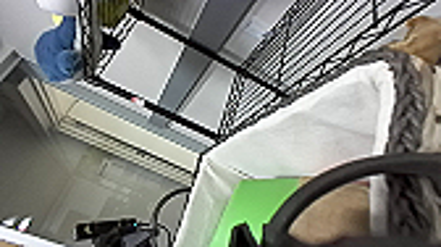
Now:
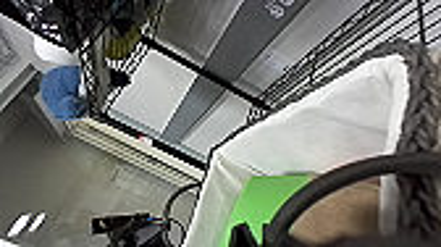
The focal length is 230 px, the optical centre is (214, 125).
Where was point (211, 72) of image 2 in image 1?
[198, 43]
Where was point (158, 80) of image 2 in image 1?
[146, 57]
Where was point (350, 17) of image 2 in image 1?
out of view
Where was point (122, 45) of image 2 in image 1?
[113, 10]
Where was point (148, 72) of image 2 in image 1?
[135, 48]
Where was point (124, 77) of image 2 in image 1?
[116, 42]
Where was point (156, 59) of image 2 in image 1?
[143, 31]
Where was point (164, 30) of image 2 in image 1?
[150, 2]
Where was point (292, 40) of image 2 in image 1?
[269, 4]
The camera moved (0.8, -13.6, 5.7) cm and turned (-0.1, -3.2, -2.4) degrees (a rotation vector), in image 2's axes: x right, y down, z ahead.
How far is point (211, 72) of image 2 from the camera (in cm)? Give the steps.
In image 1: (198, 43)
Lens distortion: small
Corrected for the turn = (198, 43) rotated by (0.1, 3.2, 2.4) degrees = (214, 42)
Disparity in y = 42 − 72 = -30 px
Pixels from centre = 42 − 125 = -83 px
Depth = (focal length × move down − pixels from centre × move ahead) ÷ disparity = (230 × (-13.6) − (-83) × 5.7) ÷ (-30) = (-3128 − (-473.1)) ÷ (-30) = -2654.9 ÷ (-30) = 88.5 cm
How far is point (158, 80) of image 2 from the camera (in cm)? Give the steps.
In image 1: (146, 57)
Lens distortion: small
Corrected for the turn = (146, 57) rotated by (0.1, 3.2, 2.4) degrees = (163, 55)
Disparity in y = 55 − 80 = -25 px
Pixels from centre = 55 − 125 = -70 px
Depth = (focal length × move down − pixels from centre × move ahead) ÷ disparity = (230 × (-13.6) − (-70) × 5.7) ÷ (-25) = (-3128 − (-399)) ÷ (-25) = -2729 ÷ (-25) = 109.2 cm
